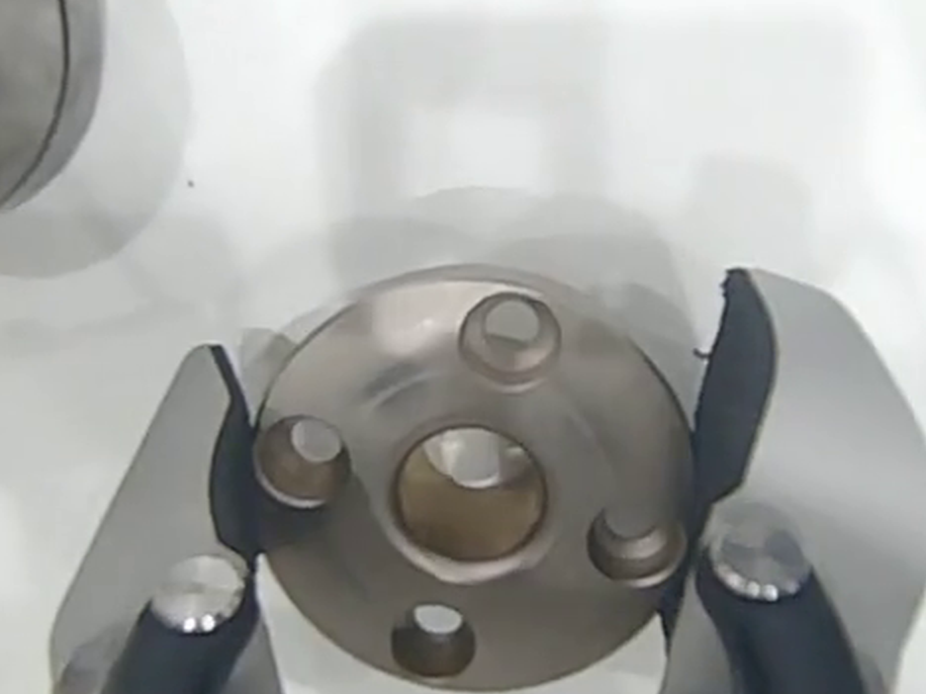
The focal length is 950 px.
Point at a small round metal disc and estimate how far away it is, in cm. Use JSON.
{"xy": [454, 578], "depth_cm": 11.5}
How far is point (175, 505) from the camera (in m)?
0.099
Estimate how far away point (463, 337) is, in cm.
10.9
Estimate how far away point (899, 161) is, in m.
0.123
